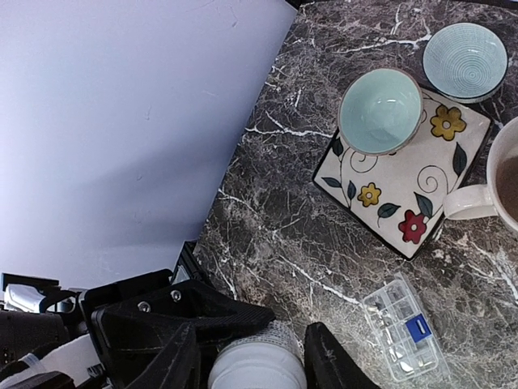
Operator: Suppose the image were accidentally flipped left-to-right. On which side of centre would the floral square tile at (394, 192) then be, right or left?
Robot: left
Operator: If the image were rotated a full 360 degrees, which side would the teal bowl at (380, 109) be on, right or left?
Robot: right
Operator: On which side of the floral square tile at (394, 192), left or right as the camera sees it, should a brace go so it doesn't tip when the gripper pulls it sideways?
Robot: left
